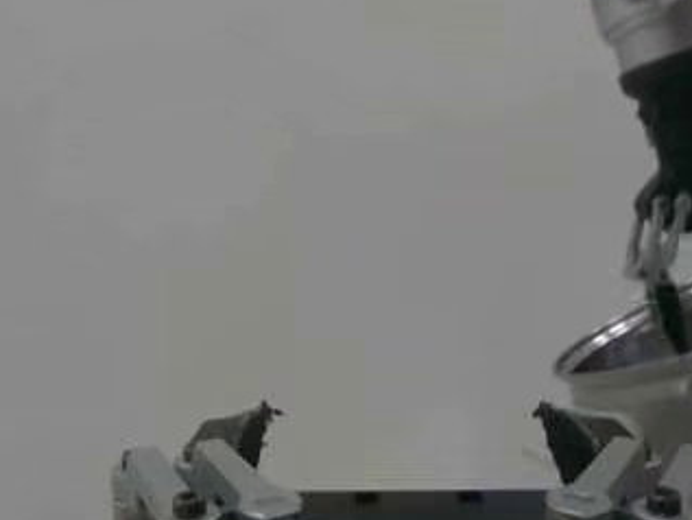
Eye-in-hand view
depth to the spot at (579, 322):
0.707 meters
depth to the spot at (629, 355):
0.493 meters
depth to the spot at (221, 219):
0.689 meters
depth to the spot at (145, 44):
0.679 meters
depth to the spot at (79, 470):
0.668 meters
